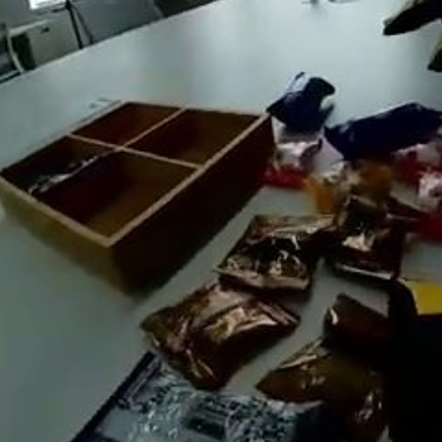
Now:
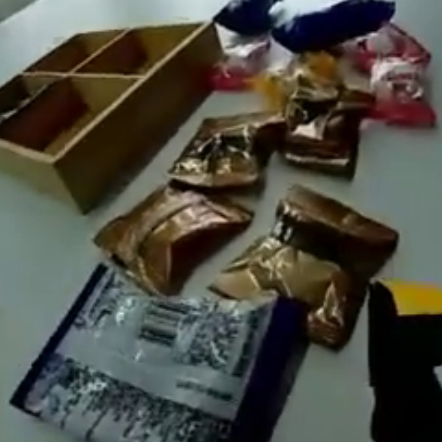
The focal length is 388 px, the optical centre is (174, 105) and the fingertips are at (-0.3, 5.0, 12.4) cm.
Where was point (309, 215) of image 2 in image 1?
[355, 326]
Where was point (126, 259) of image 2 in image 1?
[174, 350]
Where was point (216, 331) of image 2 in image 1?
[264, 428]
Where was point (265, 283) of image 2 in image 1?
[311, 388]
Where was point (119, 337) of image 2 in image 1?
[166, 425]
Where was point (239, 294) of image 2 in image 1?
[287, 397]
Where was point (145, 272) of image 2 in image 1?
[194, 366]
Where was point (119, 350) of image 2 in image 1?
[165, 437]
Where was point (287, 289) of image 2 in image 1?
[331, 394]
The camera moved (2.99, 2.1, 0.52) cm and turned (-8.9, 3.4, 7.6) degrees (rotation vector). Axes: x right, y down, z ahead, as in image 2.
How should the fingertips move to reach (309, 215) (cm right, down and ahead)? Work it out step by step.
In image 1: (355, 326)
Lens distortion: too large to triangulate
Depth: about 17.4 cm
Right of the camera: about 6.5 cm
Down from the camera: about 5.3 cm
From the fingertips = (right, down, depth) - fingertips = (6.5, 5.3, 17.4) - (-0.3, 5.0, 12.4) = (6.8, 0.3, 5.0) cm
Between the fingers? no
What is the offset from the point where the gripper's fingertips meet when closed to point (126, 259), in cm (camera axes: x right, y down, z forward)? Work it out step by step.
In image 1: (174, 350)
Lens distortion: too large to triangulate
Depth: about 19.1 cm
Right of the camera: about -2.5 cm
Down from the camera: about 8.1 cm
From the fingertips = (right, down, depth) - fingertips = (-2.5, 8.1, 19.1) - (-0.3, 5.0, 12.4) = (-2.2, 3.1, 6.7) cm
Between the fingers? no
